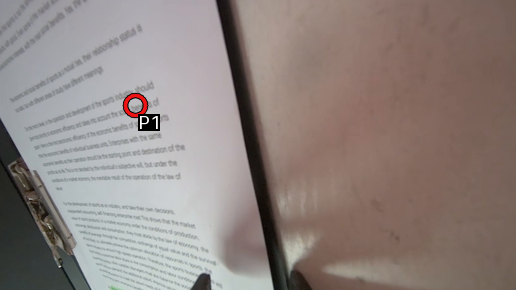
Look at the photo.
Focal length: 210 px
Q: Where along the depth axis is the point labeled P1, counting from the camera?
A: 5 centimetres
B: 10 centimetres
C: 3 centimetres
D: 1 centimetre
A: B
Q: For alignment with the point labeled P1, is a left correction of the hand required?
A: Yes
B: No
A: A
